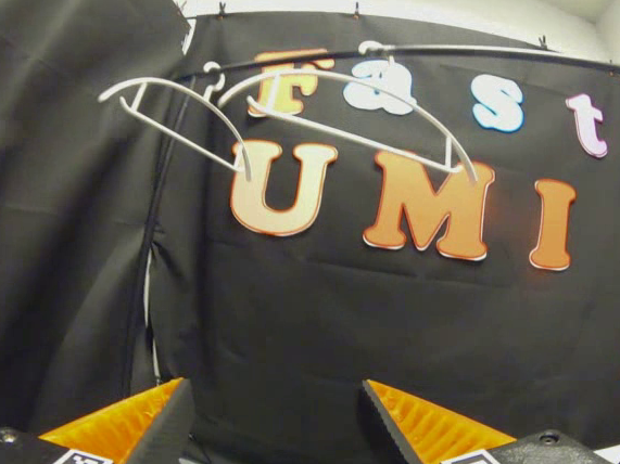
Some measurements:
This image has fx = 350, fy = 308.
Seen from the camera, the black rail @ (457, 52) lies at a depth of 0.41m.
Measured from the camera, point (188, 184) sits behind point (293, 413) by 0.21m.
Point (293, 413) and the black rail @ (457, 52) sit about 1.04m from each other.
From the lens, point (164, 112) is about 1.11m away.
